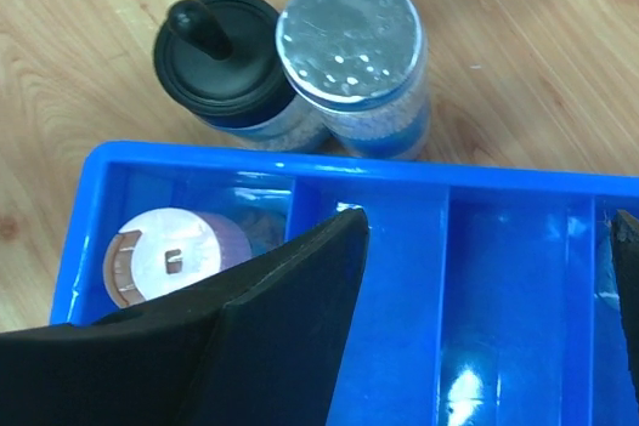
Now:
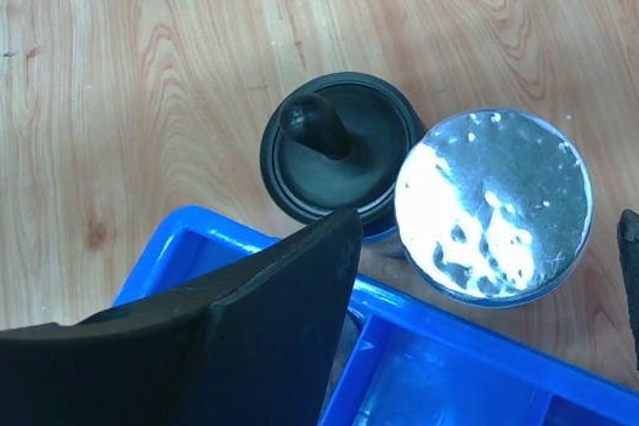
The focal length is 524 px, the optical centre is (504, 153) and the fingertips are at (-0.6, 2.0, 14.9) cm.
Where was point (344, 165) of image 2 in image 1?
[230, 63]
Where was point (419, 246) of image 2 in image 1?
[306, 77]
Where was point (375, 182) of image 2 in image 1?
[260, 68]
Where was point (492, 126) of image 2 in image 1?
out of view
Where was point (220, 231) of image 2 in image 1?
[140, 155]
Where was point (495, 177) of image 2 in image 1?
[346, 18]
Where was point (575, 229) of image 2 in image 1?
[411, 35]
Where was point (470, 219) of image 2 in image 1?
[338, 51]
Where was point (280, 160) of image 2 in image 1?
[175, 73]
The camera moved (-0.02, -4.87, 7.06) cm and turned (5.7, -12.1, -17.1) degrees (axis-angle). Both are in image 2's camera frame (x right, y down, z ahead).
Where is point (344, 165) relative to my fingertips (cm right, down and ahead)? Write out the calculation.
Match in image 1: (230, 63)
Lens distortion: small
Corrected for the turn = (230, 63) rotated by (-5.7, 12.1, 17.1) degrees = (387, 66)
Shift in y = 66 − 165 = -99 px
Pixels from centre = 66 − 153 = -87 px
Depth = (focal length × move down − pixels from centre × move ahead) / shift = (524 × (-4.87) − (-87) × 7.06) / (-99) = (-2551.88 − (-614.22)) / (-99) = -1937.66 / (-99) = 19.6 cm
Right of the camera = (x − centre x) × depth / focal length = (344 − 504) × 19.6 / 524 = -6.0 cm
Down from the camera = (y − centre y) × depth / focal length = (165 − 153) × 19.6 / 524 = 0.4 cm
From the fingertips = (right, down, depth) − fingertips = (-6.0, 0.4, 19.6) − (-0.6, 2.0, 14.9) = (-5.4, -1.6, 4.7) cm
Between the fingers? no
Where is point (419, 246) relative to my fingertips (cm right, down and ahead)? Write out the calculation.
Match in image 1: (306, 77)
Lens distortion: small
Corrected for the turn = (306, 77) rotated by (-5.7, 12.1, 17.1) degrees = (446, 96)
Shift in y = 96 − 246 = -150 px
Pixels from centre = 96 − 153 = -57 px
Depth = (focal length × move down − pixels from centre × move ahead) / shift = (524 × (-4.87) − (-57) × 7.06) / (-150) = (-2551.88 − (-402.42)) / (-150) = -2149.46 / (-150) = 14.3 cm
Right of the camera = (x − centre x) × depth / focal length = (419 − 504) × 14.3 / 524 = -2.3 cm
Down from the camera = (y − centre y) × depth / focal length = (246 − 153) × 14.3 / 524 = 2.5 cm
From the fingertips = (right, down, depth) − fingertips = (-2.3, 2.5, 14.3) − (-0.6, 2.0, 14.9) = (-1.7, 0.5, -0.6) cm
Between the fingers? yes
